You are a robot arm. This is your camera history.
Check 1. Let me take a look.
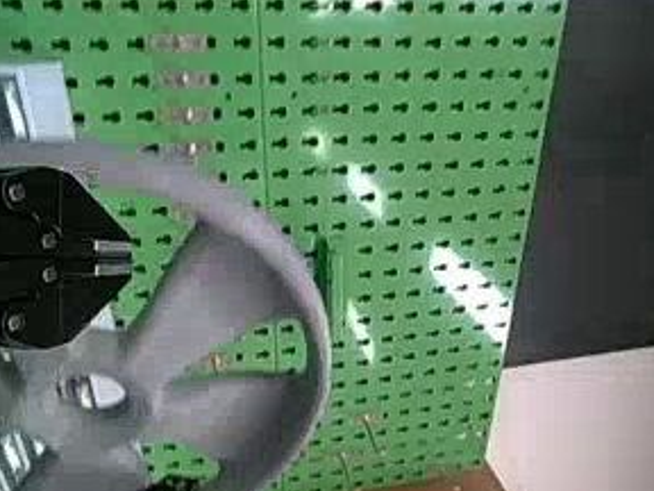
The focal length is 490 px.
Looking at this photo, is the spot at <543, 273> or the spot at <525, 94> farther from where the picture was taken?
The spot at <543, 273>

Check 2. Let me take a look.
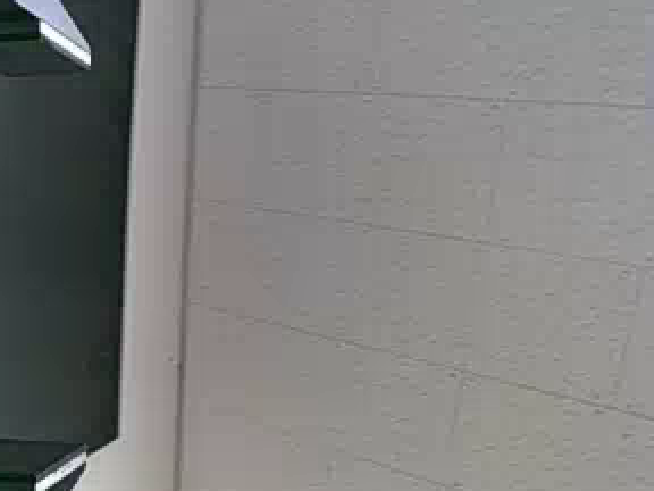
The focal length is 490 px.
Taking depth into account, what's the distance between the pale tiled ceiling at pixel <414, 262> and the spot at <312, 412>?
49.3 cm

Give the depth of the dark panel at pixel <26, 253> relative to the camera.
90.7 cm

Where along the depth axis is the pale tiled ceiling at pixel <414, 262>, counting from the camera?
112.2 cm

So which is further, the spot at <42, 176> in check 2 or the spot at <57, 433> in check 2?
The spot at <57, 433> in check 2

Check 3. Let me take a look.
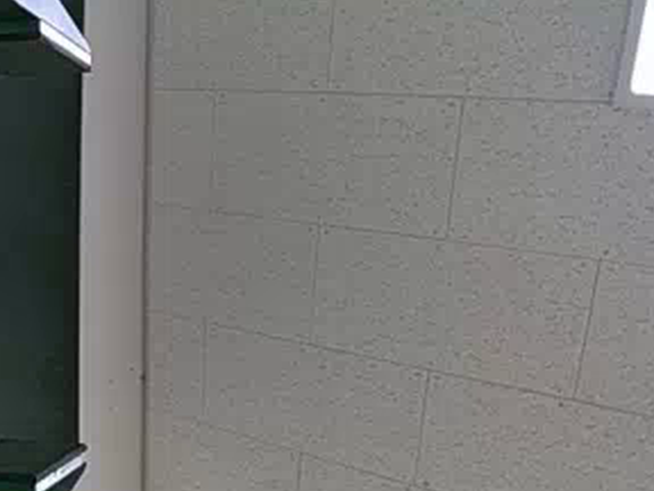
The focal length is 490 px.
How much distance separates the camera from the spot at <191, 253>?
128.4 cm

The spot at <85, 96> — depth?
107.3 cm

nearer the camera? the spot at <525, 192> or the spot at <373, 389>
The spot at <525, 192>

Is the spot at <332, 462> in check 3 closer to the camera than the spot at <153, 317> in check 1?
No

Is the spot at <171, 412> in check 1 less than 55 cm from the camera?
Yes

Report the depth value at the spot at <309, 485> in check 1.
109.8 cm

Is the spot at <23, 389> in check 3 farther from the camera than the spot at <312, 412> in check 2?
No

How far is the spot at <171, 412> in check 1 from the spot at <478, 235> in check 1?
74.3 cm

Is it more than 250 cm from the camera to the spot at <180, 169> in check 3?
No

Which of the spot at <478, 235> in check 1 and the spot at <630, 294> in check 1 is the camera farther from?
The spot at <630, 294> in check 1

